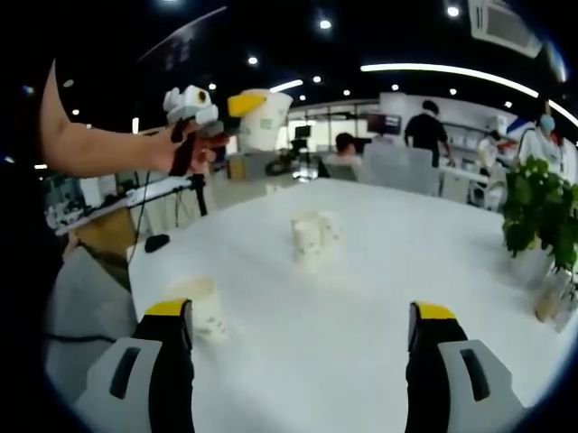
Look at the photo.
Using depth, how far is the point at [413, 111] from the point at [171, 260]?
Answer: 5378 mm
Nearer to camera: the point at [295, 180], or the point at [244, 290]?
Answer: the point at [244, 290]
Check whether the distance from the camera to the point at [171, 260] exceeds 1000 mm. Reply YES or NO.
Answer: NO
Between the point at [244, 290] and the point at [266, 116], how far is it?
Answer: 297 mm
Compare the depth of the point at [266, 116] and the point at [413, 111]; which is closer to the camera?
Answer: the point at [266, 116]
